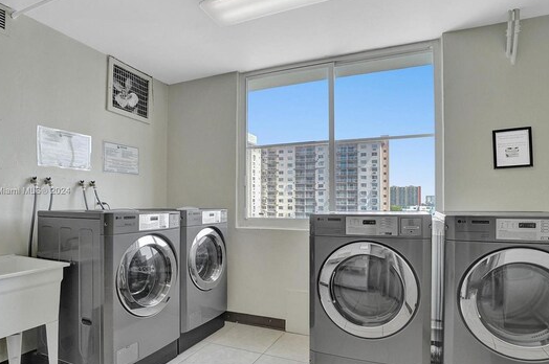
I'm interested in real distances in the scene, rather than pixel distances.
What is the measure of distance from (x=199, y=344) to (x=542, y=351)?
2264 millimetres

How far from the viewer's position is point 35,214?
2238mm

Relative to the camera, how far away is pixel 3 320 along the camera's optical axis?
1582mm

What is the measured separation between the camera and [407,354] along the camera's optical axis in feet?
5.40

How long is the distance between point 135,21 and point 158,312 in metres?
2.13

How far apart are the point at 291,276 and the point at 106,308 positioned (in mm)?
1602

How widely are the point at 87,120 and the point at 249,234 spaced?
1779 mm

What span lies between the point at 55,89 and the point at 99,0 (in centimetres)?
82

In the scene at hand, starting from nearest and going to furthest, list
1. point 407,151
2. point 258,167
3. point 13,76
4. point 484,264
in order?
1. point 484,264
2. point 13,76
3. point 407,151
4. point 258,167

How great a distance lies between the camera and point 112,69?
2889 millimetres

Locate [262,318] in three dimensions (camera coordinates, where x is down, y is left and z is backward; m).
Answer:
(1.33, 0.12, -2.97)

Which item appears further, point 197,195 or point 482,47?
point 197,195

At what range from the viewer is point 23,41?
7.38 feet

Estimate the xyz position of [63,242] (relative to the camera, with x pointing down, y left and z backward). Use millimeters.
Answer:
(394, 1373, -1987)

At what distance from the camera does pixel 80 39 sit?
2588mm

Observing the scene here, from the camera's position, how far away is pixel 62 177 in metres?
2.45

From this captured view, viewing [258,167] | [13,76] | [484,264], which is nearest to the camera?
[484,264]

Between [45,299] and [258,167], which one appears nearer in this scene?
[45,299]

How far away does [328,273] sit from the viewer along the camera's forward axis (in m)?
1.81

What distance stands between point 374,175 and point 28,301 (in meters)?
2.64

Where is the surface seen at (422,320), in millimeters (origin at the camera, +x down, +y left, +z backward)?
(746, -794, -1647)

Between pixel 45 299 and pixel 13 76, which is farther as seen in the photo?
pixel 13 76

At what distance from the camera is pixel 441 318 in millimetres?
1680
